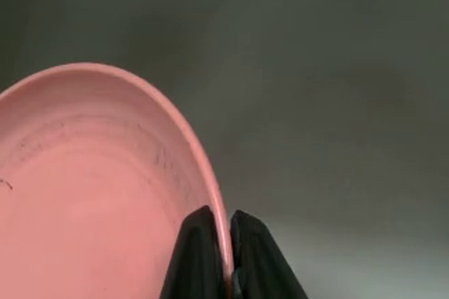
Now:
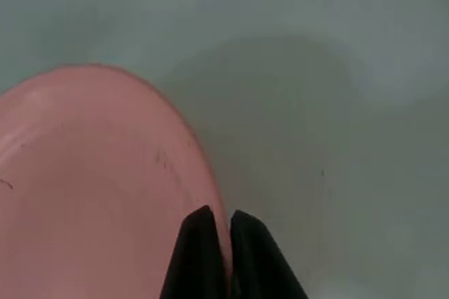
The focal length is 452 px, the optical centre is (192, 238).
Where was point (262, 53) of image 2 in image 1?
[333, 80]
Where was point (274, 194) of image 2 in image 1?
[337, 156]
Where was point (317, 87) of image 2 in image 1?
[364, 105]
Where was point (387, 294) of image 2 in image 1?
[391, 204]
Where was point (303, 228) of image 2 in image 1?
[352, 173]
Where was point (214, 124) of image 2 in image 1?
[303, 116]
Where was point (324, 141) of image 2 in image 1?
[366, 134]
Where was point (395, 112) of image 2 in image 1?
[406, 125]
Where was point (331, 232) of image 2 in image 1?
[366, 176]
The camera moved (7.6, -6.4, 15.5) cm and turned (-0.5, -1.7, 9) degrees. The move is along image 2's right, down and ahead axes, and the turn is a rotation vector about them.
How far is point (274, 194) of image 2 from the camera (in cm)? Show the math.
Match in image 1: (337, 156)
Lens distortion: small
With the camera's turn undone = (337, 156) rotated by (0.5, 1.7, -9) degrees = (337, 128)
Parallax in y = 128 - 194 = -66 px
Pixels from centre = 128 - 238 = -110 px
Depth = (focal length * move down - pixels from centre * move ahead) / parallax = (452 * (-6.4) - (-110) * 15.5) / (-66) = (-2892.8 - (-1705)) / (-66) = -1187.8 / (-66) = 18.0 cm
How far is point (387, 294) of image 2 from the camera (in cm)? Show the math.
Match in image 1: (391, 204)
Lens distortion: small
With the camera's turn undone = (391, 204) rotated by (0.5, 1.7, -9) degrees = (399, 167)
Parallax in y = 167 - 294 = -127 px
Pixels from centre = 167 - 238 = -71 px
Depth = (focal length * move down - pixels from centre * move ahead) / parallax = (452 * (-6.4) - (-71) * 15.5) / (-127) = (-2892.8 - (-1100.5)) / (-127) = -1792.3 / (-127) = 14.1 cm
